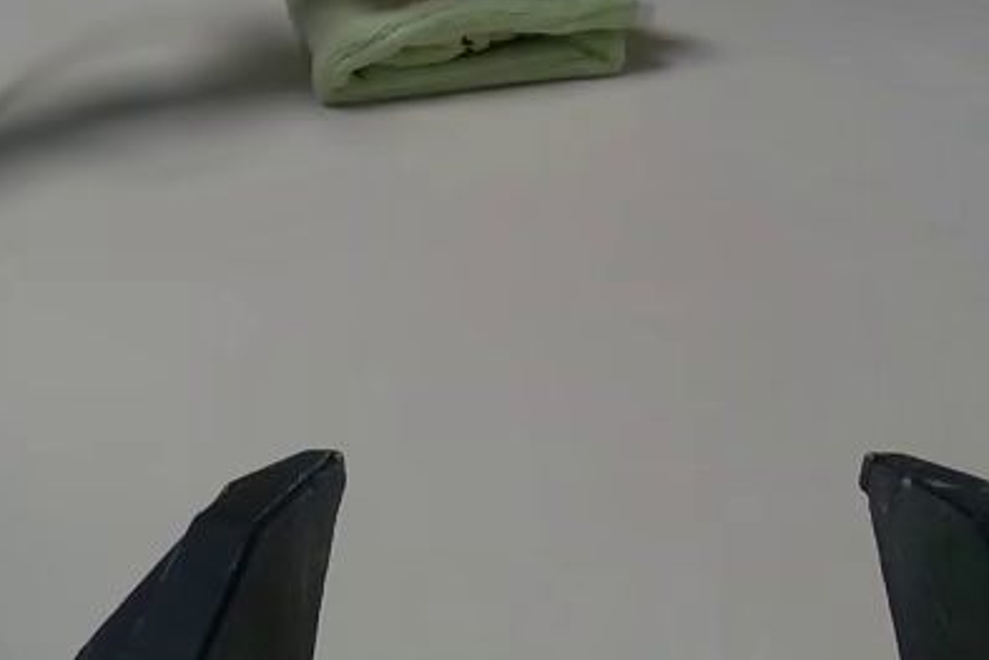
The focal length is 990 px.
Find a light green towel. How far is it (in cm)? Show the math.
Location: (395, 13)
Edge pixels: (292, 16), (638, 16)
Span in pixels = 638 - 292 = 346 px
Actual span ≈ 17.9 cm
Distance = focal length * actual span / span in pixels = 990 * 17.9 / 346 = 51.2 cm
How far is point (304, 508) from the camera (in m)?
0.109
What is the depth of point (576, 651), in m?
0.228
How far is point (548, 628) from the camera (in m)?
0.233
